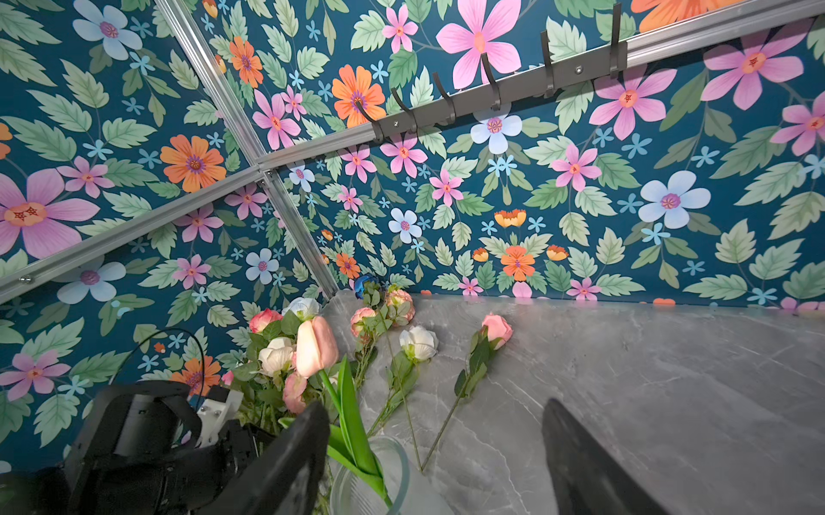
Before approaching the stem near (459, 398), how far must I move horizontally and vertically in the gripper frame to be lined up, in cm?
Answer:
Move the gripper 5.4cm to the right and 32.6cm down.
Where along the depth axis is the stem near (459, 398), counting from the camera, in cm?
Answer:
Somewhere near 47.5cm.
